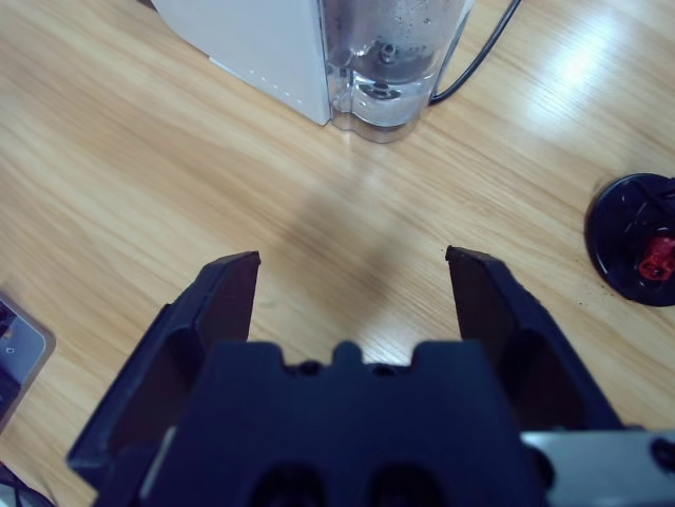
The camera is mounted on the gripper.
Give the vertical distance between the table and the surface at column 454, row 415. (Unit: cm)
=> Around 20.5 cm.
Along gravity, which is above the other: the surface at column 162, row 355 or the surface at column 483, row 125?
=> The surface at column 162, row 355.
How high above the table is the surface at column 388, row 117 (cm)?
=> Around 3.2 cm.
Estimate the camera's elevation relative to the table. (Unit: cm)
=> Around 25.4 cm.
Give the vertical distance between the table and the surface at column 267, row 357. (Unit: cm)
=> Around 19.6 cm.
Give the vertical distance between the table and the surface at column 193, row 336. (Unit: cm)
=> Around 17.9 cm.
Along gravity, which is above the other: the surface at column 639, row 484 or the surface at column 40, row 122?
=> The surface at column 639, row 484.
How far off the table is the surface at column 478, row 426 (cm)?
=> Around 20.7 cm.
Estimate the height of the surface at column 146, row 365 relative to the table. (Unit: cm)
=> Around 18.8 cm.
